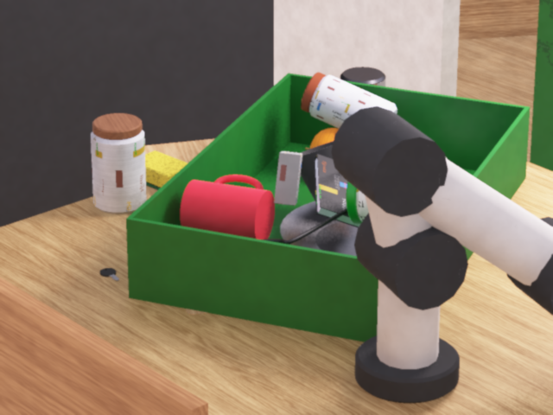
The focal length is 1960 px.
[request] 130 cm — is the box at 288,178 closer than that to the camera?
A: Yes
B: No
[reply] B
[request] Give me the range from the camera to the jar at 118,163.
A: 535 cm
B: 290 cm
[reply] B
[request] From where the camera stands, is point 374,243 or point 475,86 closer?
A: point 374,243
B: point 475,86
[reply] A
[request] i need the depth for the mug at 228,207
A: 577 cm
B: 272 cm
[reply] B
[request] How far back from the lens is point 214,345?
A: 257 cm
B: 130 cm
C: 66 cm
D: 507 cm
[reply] A
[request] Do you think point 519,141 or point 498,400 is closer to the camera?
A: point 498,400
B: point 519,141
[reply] A
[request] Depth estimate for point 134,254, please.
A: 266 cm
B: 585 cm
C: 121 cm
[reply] A
